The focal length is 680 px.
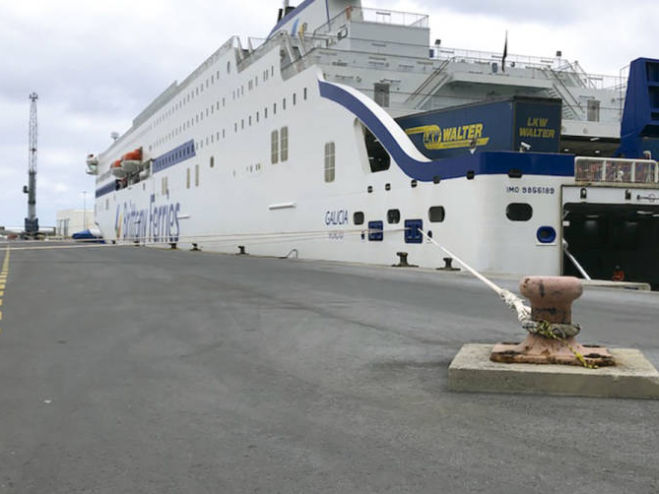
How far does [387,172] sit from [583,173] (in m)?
6.88

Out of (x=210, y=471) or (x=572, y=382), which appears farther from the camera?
(x=572, y=382)

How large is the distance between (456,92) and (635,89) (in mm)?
9416

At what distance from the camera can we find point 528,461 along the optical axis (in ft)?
12.0

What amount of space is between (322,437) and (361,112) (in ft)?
72.6

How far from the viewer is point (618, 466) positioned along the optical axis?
11.6ft

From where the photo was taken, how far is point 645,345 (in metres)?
7.38

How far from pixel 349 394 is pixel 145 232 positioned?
5881 cm

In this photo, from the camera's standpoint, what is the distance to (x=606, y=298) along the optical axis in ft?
42.6

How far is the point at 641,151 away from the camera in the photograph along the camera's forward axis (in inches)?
850

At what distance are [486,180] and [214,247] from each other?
24768mm

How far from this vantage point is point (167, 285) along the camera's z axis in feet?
48.2

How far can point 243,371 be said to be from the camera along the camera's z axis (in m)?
6.15

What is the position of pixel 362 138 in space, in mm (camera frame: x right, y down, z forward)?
(1259, -4193, 26003)

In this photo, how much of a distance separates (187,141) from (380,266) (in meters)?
30.0

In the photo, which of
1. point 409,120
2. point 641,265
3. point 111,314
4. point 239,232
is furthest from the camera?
point 239,232

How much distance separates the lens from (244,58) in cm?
3905

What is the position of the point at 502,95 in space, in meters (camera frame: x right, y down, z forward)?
(7.84, -6.84, 30.17)

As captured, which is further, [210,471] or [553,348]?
[553,348]

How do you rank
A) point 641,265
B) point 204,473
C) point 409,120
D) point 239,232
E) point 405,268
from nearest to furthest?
point 204,473, point 405,268, point 409,120, point 641,265, point 239,232

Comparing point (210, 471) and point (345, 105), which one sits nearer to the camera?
point (210, 471)

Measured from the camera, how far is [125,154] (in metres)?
70.2

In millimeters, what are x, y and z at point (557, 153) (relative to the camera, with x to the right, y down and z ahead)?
(7374, -3052, 21514)
